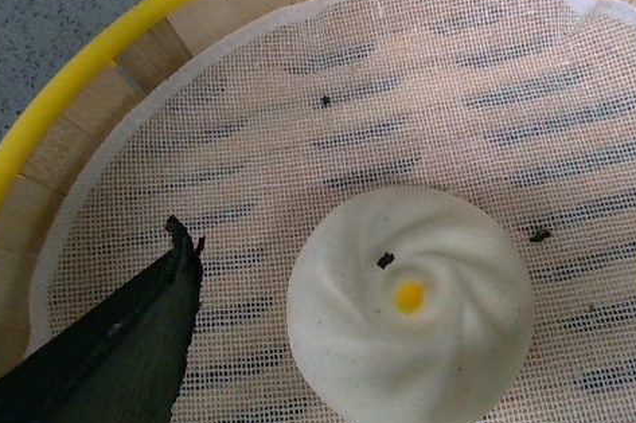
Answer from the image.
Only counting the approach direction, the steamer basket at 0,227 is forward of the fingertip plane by 1.9 centimetres.
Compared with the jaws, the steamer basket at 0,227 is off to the left.
